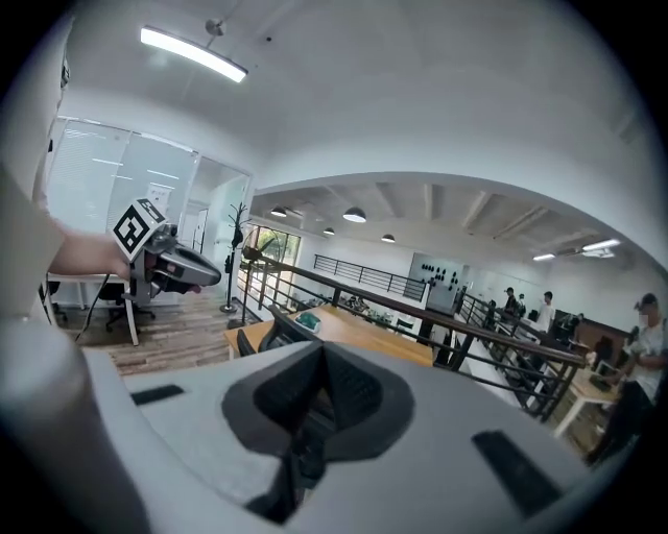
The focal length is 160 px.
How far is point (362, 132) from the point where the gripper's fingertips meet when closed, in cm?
209.0

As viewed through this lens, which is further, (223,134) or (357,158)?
(223,134)

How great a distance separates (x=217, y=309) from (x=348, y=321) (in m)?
2.30

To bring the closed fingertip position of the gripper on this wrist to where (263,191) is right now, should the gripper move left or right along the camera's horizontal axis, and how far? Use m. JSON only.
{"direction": "left", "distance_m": 1.135}

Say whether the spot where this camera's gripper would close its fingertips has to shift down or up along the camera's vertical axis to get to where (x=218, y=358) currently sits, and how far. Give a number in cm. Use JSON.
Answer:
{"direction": "down", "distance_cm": 93.5}

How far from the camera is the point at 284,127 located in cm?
226.5

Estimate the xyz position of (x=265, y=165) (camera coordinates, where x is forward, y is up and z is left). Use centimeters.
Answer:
(247.2, 182.8, 112.6)

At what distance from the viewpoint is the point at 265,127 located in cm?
218.1

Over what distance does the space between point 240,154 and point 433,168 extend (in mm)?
2745

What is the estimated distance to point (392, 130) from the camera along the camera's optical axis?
49.58 inches

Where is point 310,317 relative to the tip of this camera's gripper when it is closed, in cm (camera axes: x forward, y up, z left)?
(91.6, -29.6, 10.8)

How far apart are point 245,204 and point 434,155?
2790mm

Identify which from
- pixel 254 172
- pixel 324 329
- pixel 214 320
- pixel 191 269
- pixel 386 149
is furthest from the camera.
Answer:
pixel 254 172

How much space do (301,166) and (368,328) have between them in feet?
7.04

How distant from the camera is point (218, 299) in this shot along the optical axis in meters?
2.64

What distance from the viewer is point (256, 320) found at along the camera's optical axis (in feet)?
7.46

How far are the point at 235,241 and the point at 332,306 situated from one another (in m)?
1.78

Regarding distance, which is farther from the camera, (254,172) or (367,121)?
(254,172)

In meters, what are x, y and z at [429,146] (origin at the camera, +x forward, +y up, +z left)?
(1.082, 1.088, -0.928)

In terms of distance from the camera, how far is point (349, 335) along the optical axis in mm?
1054

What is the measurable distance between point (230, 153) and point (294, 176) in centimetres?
122.1

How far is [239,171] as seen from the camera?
86.68 inches

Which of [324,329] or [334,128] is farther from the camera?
[334,128]

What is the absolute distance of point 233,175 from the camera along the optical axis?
2319 mm

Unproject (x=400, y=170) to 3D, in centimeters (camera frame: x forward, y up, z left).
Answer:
(123.6, 87.1, -66.4)

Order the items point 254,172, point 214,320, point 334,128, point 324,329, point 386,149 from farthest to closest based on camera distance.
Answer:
point 254,172 > point 214,320 > point 334,128 > point 386,149 > point 324,329

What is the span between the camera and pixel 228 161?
1977mm
